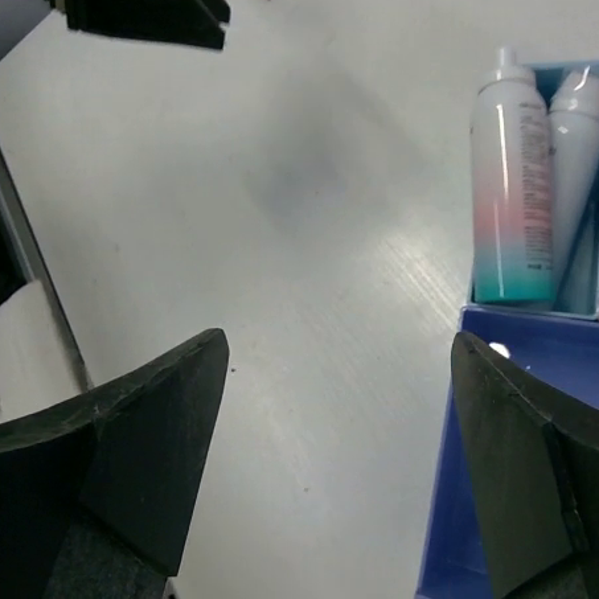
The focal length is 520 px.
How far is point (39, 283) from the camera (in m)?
0.543
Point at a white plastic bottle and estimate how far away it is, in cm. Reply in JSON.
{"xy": [511, 146], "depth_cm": 29.1}
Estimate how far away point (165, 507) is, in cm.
10.6
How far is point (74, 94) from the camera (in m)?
0.619
